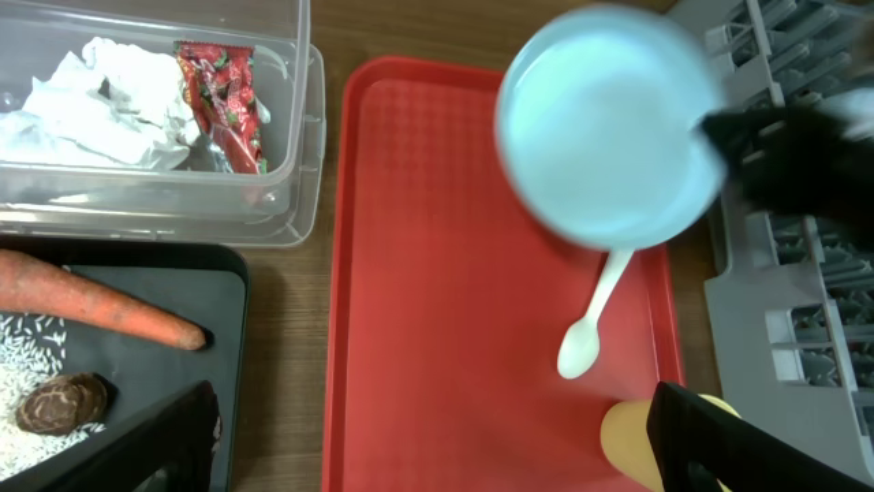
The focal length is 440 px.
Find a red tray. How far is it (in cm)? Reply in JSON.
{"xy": [456, 416], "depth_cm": 34.1}
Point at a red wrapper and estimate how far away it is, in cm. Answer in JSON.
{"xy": [216, 66], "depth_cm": 33.2}
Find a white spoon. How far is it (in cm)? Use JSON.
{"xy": [581, 343], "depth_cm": 37.5}
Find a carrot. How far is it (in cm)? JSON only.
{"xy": [41, 289], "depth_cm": 27.4}
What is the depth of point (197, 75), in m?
0.320
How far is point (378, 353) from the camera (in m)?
0.341
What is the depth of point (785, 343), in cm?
35.4
